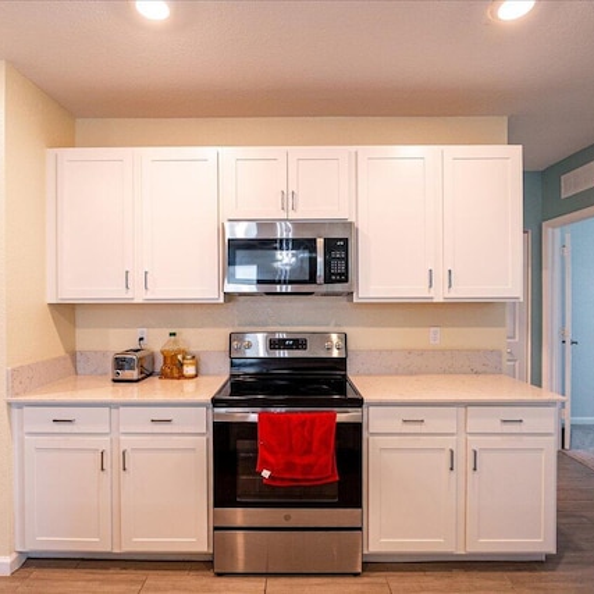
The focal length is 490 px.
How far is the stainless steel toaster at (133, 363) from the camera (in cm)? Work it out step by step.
Endpoints: (111, 365), (154, 365)
Actual size ~ 25.3 cm
Apparent size = 154 - 111 = 43 px
Distance from the camera = focal length * actual size / apparent size = 490 * 25.3 / 43 = 288.3 cm
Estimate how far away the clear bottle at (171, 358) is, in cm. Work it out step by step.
Endpoints: (174, 331), (172, 379)
Actual size ~ 29.8 cm
Apparent size = sqrt((174 - 172)**2 + (379 - 331)**2) = 48 px
Distance from the camera = focal length * actual size / apparent size = 490 * 29.8 / 48 = 304.2 cm
